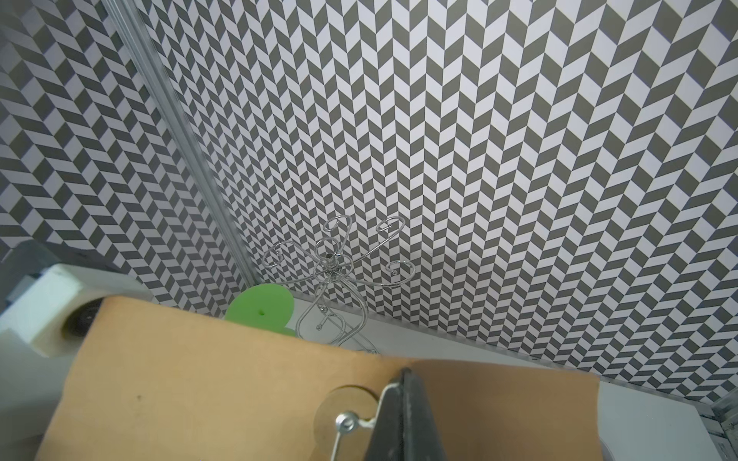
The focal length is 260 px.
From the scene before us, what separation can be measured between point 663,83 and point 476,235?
284 mm

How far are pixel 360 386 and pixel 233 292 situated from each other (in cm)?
85.2

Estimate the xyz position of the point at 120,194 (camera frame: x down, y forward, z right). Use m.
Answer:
(-0.082, 0.508, -0.523)

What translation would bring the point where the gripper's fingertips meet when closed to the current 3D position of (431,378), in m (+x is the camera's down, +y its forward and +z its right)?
(-0.001, 0.005, 0.013)

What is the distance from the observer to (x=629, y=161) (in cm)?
33.7

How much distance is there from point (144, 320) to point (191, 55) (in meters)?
0.596

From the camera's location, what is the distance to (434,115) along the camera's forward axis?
0.396m

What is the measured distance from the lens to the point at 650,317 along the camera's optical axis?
431 millimetres

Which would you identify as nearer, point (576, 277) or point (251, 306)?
point (251, 306)

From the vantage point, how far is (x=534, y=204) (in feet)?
1.343

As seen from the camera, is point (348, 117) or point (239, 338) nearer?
point (239, 338)

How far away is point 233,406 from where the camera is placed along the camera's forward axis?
0.100m

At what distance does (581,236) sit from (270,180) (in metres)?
0.614

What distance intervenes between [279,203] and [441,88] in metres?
0.435

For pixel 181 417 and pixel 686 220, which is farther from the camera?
pixel 686 220

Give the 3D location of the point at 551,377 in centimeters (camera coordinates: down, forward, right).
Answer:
(5.7, 11.5, 7.4)

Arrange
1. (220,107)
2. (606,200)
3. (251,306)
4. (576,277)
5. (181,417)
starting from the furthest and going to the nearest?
(220,107) → (576,277) → (606,200) → (251,306) → (181,417)

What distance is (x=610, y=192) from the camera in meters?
0.363

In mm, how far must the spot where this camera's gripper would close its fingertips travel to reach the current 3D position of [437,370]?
17

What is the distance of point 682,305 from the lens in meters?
0.403

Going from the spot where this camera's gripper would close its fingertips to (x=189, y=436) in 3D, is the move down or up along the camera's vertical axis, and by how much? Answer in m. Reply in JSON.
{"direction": "down", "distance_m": 0.020}

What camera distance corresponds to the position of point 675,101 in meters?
0.293

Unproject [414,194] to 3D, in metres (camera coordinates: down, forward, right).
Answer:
(-0.077, 0.479, 0.057)

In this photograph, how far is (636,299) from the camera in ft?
1.392

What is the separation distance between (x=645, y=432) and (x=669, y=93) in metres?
0.548

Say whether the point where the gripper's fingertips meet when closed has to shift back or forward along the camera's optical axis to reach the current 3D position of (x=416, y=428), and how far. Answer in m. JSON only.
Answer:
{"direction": "back", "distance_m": 0.026}

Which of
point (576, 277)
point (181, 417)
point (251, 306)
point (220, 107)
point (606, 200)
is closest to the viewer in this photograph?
point (181, 417)
